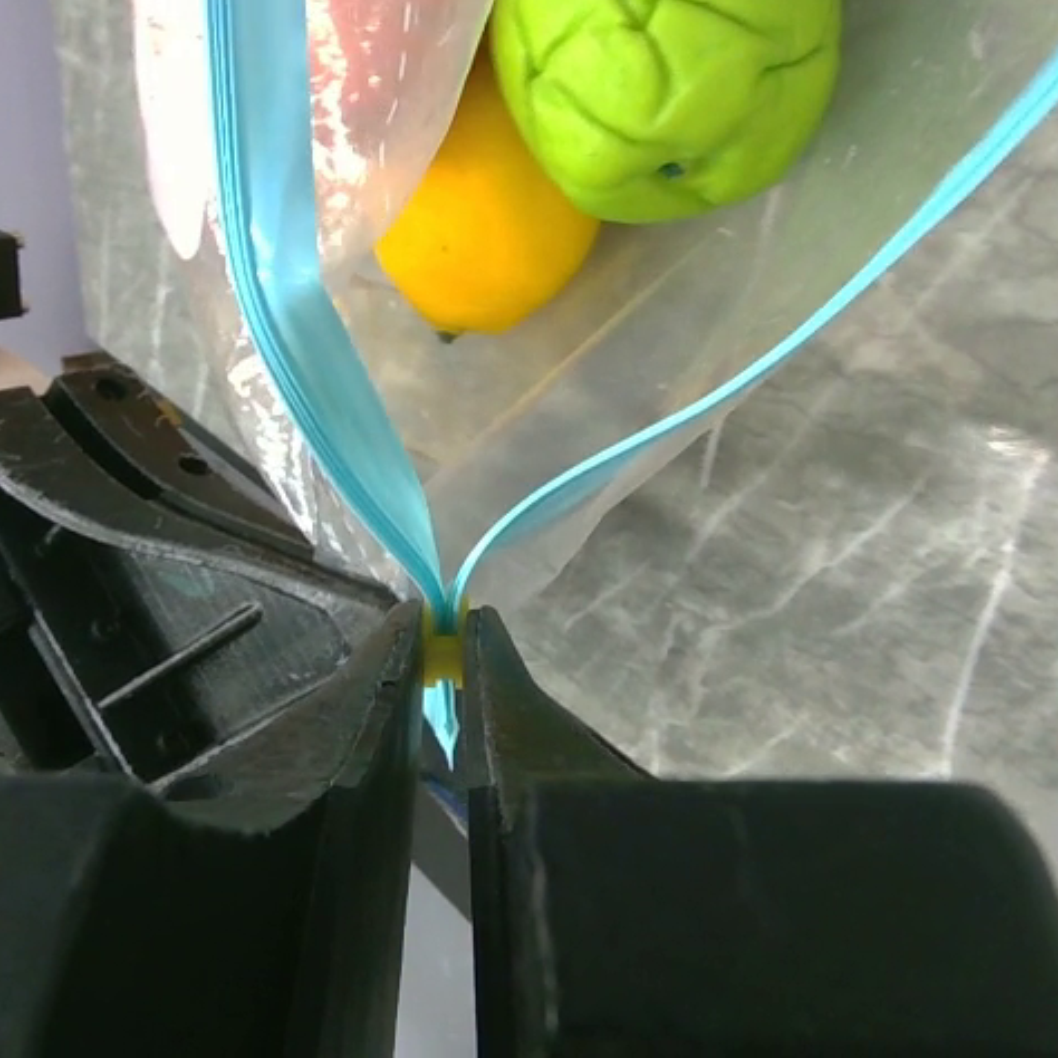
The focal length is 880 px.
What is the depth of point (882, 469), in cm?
20.9
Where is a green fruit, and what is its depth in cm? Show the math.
Pixel: (664, 103)
Edges: (507, 104), (826, 104)
Apparent size = 826 − 507 = 319 px
True size ≈ 6.2 cm
Distance = focal length × true size / apparent size = 880 × 6.2 / 319 = 17.1 cm
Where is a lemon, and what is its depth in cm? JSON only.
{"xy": [489, 237], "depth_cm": 21.9}
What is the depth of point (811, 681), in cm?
23.9
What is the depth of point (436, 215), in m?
0.220
